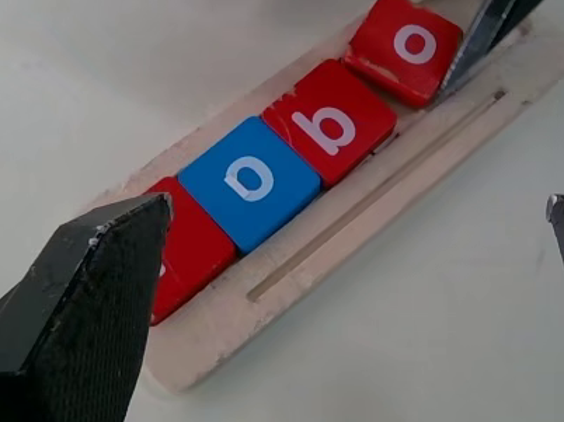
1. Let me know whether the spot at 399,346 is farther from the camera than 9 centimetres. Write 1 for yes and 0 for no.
1
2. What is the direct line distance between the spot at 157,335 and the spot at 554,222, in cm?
10.0 centimetres.
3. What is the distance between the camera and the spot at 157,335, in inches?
5.8 inches.
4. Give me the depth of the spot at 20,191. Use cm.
16.5 centimetres.
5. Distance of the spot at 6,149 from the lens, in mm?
170 millimetres.
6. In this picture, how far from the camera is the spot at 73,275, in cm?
6.9 centimetres.
